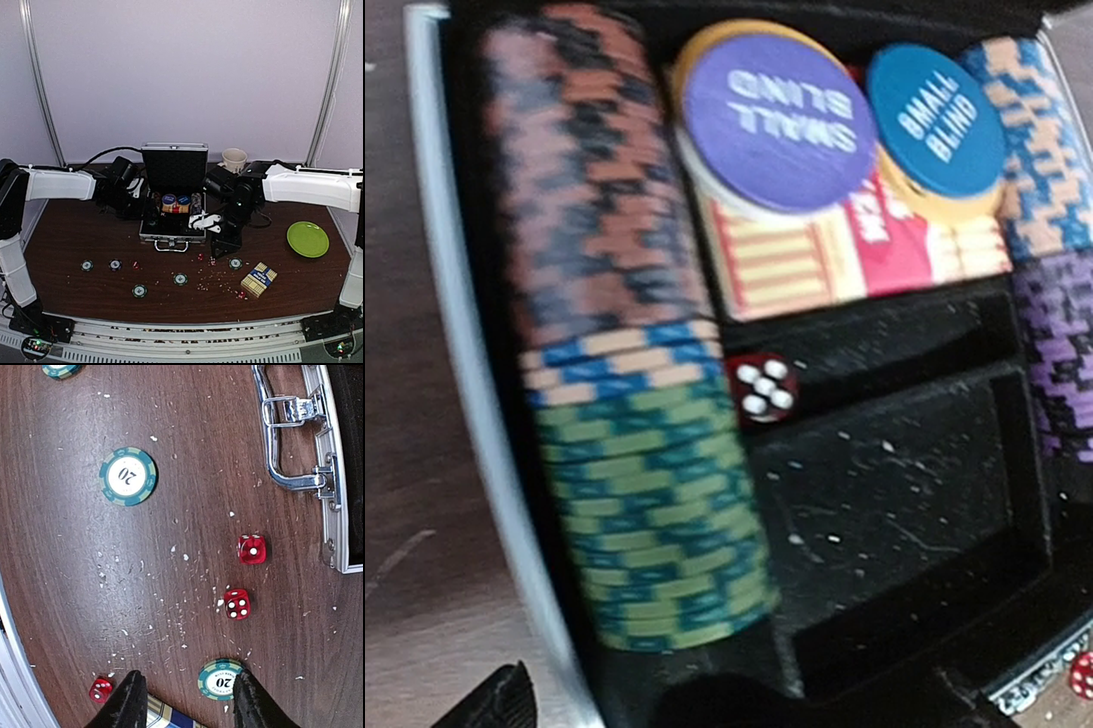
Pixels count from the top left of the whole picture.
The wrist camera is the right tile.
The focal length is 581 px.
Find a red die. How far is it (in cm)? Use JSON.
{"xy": [763, 386], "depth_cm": 13.1}
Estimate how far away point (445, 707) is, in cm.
12.3
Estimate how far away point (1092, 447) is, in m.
0.15
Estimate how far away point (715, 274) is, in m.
0.12
